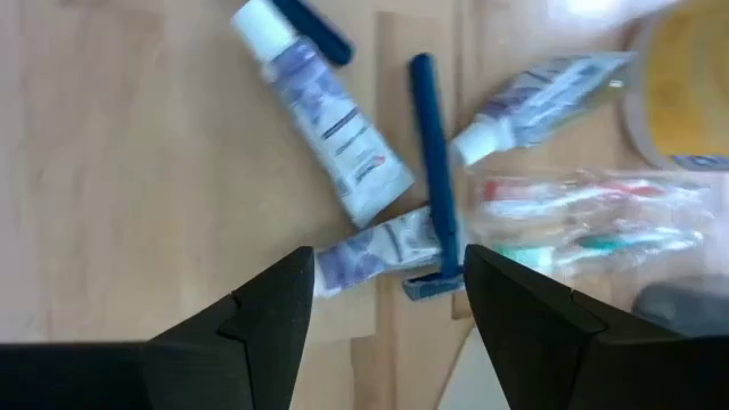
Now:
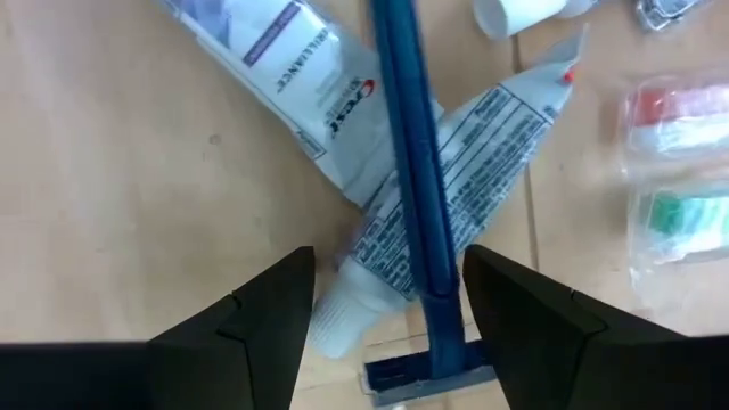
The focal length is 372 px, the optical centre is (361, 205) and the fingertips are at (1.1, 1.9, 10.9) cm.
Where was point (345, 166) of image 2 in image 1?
[358, 203]
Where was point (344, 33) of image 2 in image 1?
[375, 130]
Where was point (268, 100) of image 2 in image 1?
[329, 160]
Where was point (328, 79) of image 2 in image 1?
[362, 153]
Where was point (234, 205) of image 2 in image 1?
[283, 217]
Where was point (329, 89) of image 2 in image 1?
[361, 158]
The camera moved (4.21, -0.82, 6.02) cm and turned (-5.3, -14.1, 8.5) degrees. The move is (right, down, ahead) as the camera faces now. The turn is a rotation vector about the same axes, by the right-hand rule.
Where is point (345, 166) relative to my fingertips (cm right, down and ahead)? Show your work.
Match in image 1: (358, 203)
Lens distortion: small
With the camera's turn undone = (358, 203) rotated by (5.3, 14.1, -8.5) degrees = (448, 161)
Disparity in x = 448 − 345 = 103 px
Pixels from centre = 448 − 361 = 87 px
Depth = (focal length × move right − pixels from centre × move ahead) / disparity = (372 × 4.21 − 87 × 6.02) / 103 = (1566.12 − 523.74) / 103 = 1042.38 / 103 = 10.1 cm
Right of the camera = (x − centre x) × depth / focal length = (345 − 361) × 10.1 / 372 = -0.4 cm
Down from the camera = (y − centre y) × depth / focal length = (166 − 205) × 10.1 / 372 = -1.1 cm
From the fingertips = (right, down, depth) − fingertips = (-0.4, -1.1, 10.1) − (1.1, 1.9, 10.9) = (-1.5, -3.0, -0.8) cm
Between the fingers? no
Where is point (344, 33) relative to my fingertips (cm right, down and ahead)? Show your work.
Match in image 1: (375, 130)
Lens distortion: small
With the camera's turn undone = (375, 130) rotated by (5.3, 14.1, -8.5) degrees = (456, 81)
Disparity in x = 456 − 344 = 112 px
Pixels from centre = 456 − 361 = 95 px
Depth = (focal length × move right − pixels from centre × move ahead) / disparity = (372 × 4.21 − 95 × 6.02) / 112 = (1566.12 − 571.9) / 112 = 994.22 / 112 = 8.9 cm
Right of the camera = (x − centre x) × depth / focal length = (344 − 361) × 8.9 / 372 = -0.4 cm
Down from the camera = (y − centre y) × depth / focal length = (33 − 205) × 8.9 / 372 = -4.1 cm
From the fingertips = (right, down, depth) − fingertips = (-0.4, -4.1, 8.9) − (1.1, 1.9, 10.9) = (-1.5, -6.0, -2.0) cm
Between the fingers? no
